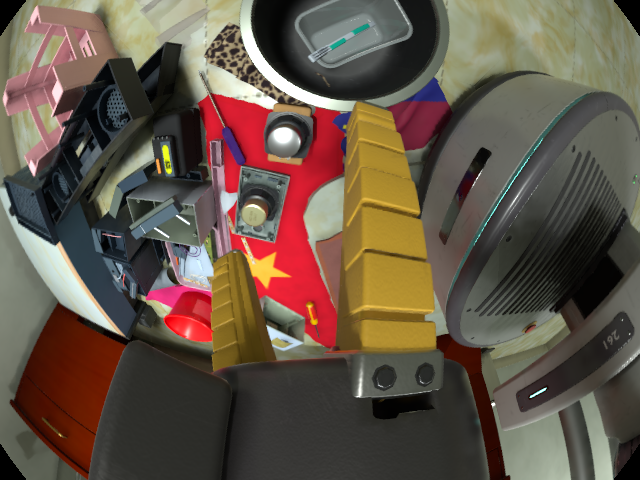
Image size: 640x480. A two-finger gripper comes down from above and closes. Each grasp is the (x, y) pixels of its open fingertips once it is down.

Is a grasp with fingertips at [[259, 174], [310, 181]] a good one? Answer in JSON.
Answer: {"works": false, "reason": "misses"}

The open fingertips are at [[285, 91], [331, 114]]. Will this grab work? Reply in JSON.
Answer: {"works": false, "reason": "slips"}

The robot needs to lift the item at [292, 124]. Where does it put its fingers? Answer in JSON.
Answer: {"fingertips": [[259, 137], [315, 141]]}

